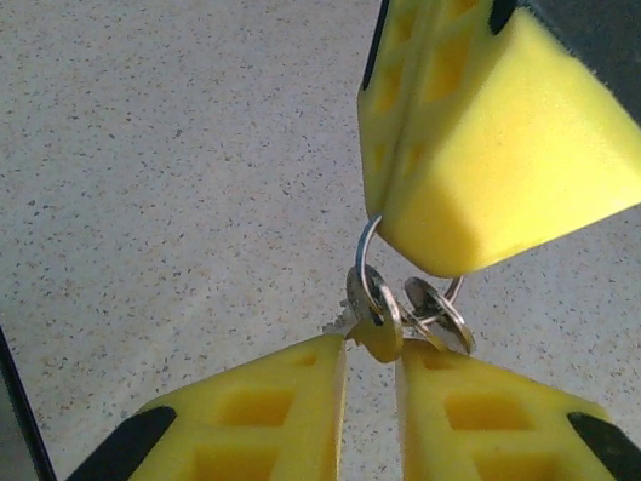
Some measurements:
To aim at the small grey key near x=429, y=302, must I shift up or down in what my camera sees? up
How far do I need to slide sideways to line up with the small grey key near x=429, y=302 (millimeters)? right by 10 mm
